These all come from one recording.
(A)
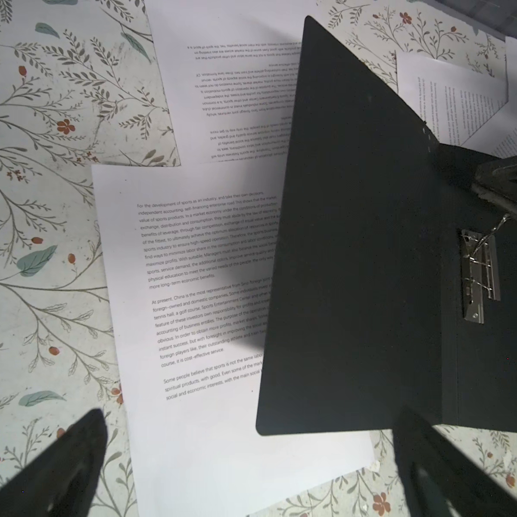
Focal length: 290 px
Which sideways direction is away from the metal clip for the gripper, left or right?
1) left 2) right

1

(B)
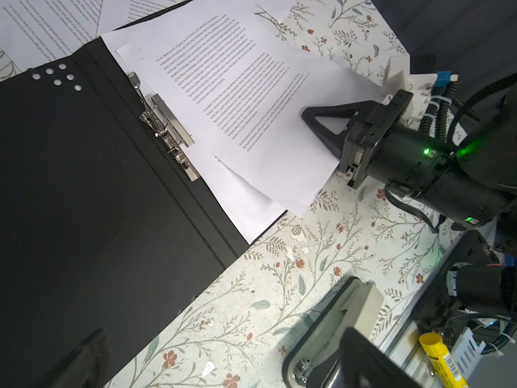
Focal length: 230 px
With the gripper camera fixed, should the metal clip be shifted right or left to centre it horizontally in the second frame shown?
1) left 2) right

2

